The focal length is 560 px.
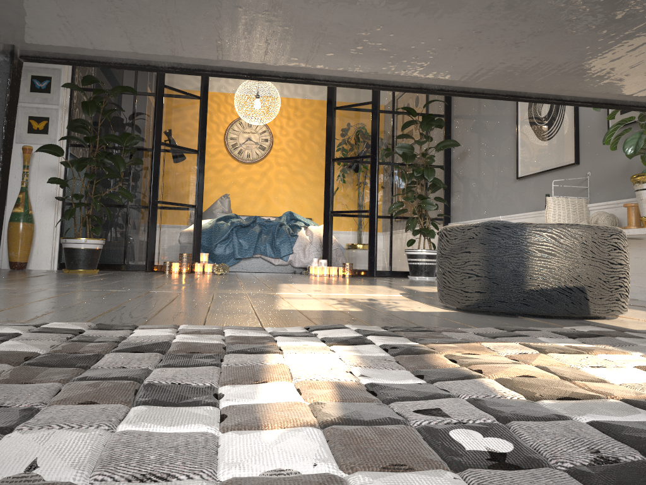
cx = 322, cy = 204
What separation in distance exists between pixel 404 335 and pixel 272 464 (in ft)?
2.80

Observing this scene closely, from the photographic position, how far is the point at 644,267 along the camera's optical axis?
3.24 metres

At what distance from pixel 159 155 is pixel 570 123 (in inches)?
139

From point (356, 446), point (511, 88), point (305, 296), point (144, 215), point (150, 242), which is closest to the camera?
point (356, 446)

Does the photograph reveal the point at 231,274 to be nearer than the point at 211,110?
Yes

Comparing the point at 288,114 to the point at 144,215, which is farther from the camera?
the point at 288,114

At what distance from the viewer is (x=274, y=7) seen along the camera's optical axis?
1.93ft

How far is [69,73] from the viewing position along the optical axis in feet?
18.0

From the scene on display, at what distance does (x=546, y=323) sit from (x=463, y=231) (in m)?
0.45

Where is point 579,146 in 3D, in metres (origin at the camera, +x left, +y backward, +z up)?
(-1.79, -3.90, 0.40)

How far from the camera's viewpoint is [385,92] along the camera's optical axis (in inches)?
240

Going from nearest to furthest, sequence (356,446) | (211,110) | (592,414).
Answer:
(356,446), (592,414), (211,110)

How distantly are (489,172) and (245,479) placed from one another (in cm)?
507

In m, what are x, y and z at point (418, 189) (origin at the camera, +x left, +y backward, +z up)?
(-1.04, -6.07, 0.16)

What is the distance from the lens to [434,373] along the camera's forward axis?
2.89ft

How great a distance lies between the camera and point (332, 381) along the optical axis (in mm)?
782

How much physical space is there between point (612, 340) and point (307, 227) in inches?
218

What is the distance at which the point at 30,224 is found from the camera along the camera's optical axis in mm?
4991

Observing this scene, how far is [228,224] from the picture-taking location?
20.5 feet

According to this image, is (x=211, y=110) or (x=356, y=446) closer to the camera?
(x=356, y=446)

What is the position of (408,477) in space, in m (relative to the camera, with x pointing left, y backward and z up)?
(-0.07, -0.46, -0.22)

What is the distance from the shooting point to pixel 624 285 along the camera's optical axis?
2017 mm

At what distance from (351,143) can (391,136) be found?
552mm
